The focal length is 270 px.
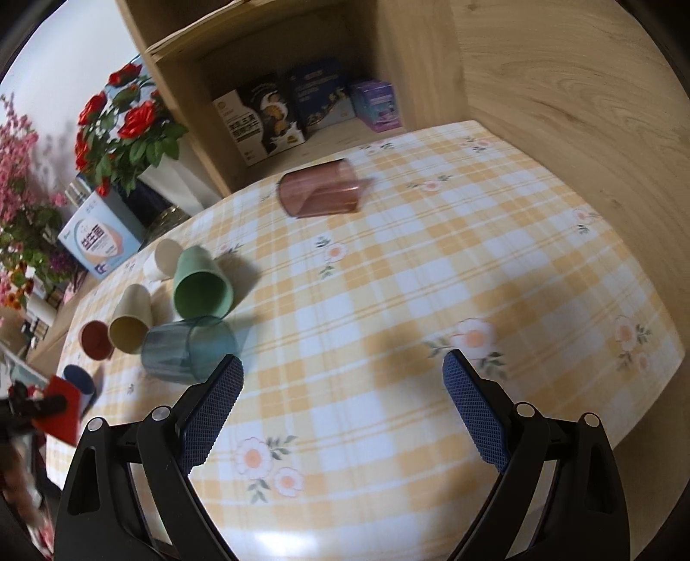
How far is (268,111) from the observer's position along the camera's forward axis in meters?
0.54

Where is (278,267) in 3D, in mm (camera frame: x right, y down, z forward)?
(-74, -24, 314)

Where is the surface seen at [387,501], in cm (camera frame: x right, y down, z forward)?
(3.3, 14.9, 13.9)

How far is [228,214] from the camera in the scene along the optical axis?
0.45 m

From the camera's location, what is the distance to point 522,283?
0.677ft

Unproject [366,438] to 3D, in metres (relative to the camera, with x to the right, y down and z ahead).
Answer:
(0.019, 0.112, 0.174)

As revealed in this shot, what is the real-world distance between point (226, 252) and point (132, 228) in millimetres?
477

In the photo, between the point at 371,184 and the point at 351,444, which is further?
the point at 371,184

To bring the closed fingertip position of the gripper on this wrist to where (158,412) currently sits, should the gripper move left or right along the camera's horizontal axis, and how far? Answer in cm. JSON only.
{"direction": "left", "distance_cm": 6.0}

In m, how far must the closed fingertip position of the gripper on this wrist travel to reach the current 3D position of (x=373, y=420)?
0.09

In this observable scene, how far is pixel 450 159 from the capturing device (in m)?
0.36

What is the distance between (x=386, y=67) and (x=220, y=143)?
400mm

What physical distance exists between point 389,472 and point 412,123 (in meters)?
0.58

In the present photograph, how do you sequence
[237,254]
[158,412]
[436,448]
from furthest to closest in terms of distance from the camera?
[237,254] > [436,448] > [158,412]

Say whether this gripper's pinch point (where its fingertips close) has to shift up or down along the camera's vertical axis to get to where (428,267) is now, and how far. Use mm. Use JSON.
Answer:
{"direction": "up", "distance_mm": 56}

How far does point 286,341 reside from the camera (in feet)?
0.81

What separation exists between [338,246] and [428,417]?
8.15 inches

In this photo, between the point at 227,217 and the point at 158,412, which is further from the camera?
the point at 227,217

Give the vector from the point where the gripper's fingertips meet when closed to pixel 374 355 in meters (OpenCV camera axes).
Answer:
(0.027, 0.019, 0.084)

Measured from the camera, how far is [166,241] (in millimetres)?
358

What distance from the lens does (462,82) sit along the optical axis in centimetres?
37.2

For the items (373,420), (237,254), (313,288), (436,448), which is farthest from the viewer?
(237,254)

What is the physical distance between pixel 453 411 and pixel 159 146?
21.36 inches

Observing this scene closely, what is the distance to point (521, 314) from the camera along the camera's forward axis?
0.626ft

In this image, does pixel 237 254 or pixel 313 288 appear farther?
pixel 237 254

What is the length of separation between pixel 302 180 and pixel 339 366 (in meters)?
0.23

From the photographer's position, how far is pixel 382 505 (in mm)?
139
